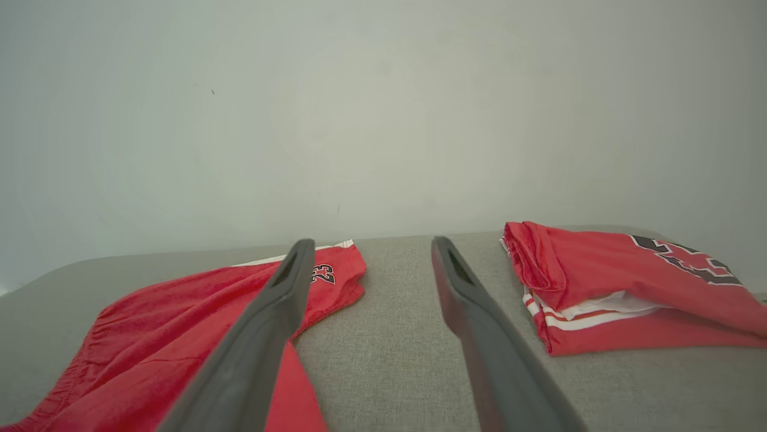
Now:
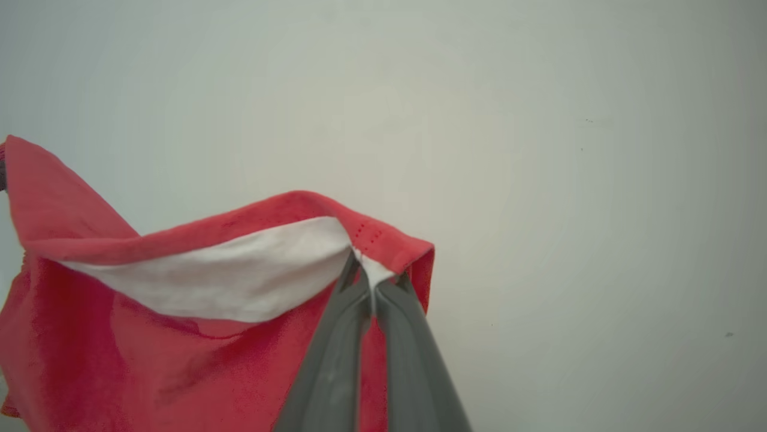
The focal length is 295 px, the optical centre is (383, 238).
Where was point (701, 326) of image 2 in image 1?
[527, 81]
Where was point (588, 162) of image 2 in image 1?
out of view
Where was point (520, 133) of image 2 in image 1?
out of view
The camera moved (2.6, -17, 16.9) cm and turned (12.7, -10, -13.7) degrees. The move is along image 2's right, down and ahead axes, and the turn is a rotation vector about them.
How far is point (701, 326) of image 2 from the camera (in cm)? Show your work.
In image 1: (527, 81)
Lens distortion: too large to triangulate
Depth: about 28.7 cm
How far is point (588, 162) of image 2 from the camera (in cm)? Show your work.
In image 1: out of view, so can't triangulate
Depth: about 34.5 cm
